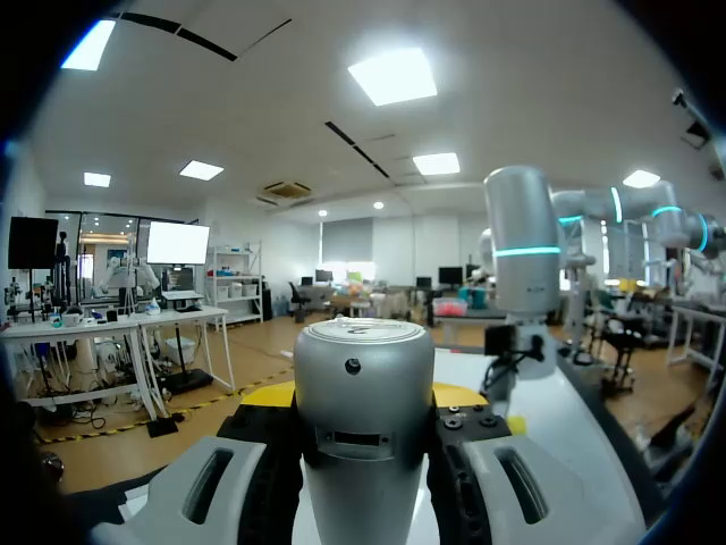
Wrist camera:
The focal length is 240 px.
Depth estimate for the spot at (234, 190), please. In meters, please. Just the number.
3.69

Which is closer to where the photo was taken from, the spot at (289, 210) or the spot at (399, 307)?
spot at (399, 307)

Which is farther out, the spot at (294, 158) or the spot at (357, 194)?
spot at (357, 194)

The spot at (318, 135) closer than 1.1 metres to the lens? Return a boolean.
False

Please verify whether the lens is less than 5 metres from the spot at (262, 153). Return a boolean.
True

